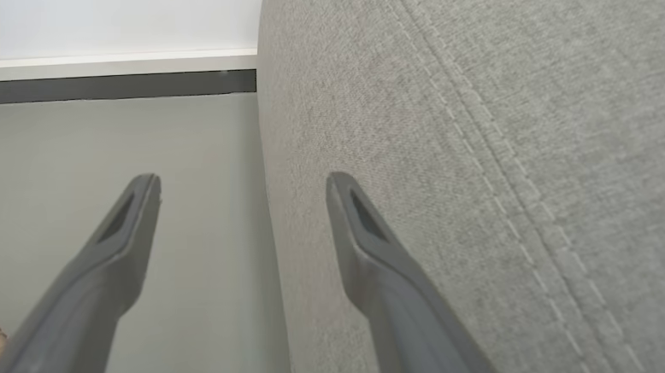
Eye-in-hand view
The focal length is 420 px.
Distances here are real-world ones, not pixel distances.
The spot at (148, 358) and the spot at (26, 22) sit about 406 mm from each other.
Comparing how far the spot at (663, 23) and the spot at (148, 358) are from the camera, the farther is the spot at (148, 358).
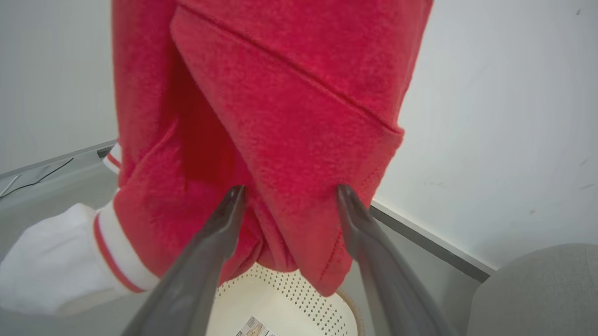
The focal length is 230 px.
The spot at (89, 69) and the basket @ (303, 299) sit about 735 mm from each other.
Comparing how far the spot at (511, 242) and the spot at (381, 211) are from the camera, the farther is the spot at (381, 211).
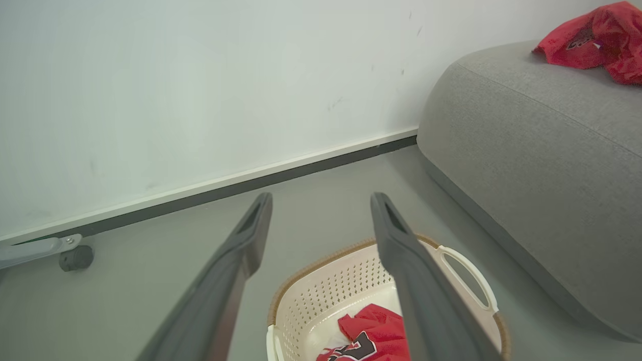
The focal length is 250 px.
The spot at (491, 165) and the spot at (292, 25) sit about 470 mm from each other.
Comparing how far the spot at (322, 277) and the spot at (125, 120) are from the camera, the farther is the spot at (125, 120).
